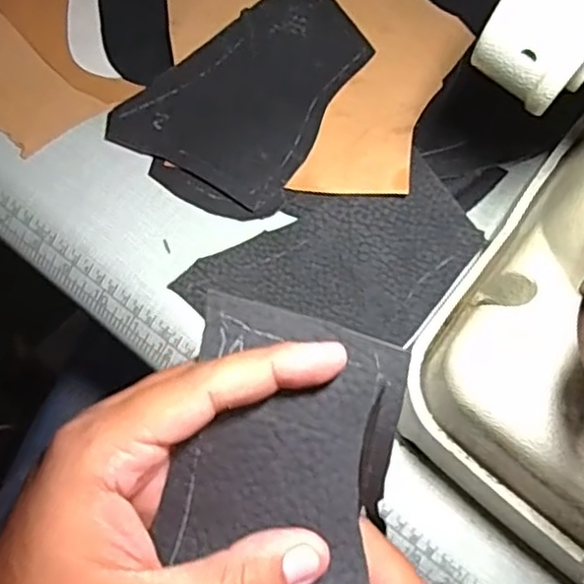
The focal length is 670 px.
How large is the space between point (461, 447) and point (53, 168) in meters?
0.287

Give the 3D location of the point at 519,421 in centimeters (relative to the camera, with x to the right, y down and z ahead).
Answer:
(9.4, 5.3, 28.5)

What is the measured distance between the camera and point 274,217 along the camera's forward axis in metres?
0.413

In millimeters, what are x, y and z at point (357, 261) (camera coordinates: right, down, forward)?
(39, -19, 407)

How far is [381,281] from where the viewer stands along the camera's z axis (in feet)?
1.330

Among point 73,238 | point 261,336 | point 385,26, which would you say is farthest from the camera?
point 385,26

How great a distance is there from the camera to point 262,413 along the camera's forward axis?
24.8 cm

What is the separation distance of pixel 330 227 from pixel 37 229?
179mm

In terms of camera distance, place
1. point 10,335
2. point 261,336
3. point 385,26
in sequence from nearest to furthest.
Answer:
point 261,336 → point 385,26 → point 10,335

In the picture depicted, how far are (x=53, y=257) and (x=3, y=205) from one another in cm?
4.7

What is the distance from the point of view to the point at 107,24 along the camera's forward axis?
1.413 feet

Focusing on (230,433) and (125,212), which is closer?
(230,433)

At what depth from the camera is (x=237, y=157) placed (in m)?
0.410

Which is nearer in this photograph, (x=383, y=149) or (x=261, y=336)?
(x=261, y=336)

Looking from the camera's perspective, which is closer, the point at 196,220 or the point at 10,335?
the point at 196,220

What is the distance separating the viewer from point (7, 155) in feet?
1.339

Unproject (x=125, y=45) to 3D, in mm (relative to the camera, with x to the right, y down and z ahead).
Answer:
(-109, -161, 429)

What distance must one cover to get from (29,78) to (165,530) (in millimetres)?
306

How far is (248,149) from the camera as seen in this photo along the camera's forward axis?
0.411 metres

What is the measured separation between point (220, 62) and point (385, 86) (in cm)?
10.7

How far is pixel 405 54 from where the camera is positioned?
1.429 feet

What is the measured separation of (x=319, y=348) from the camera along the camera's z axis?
239mm

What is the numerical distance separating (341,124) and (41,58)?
19.8cm
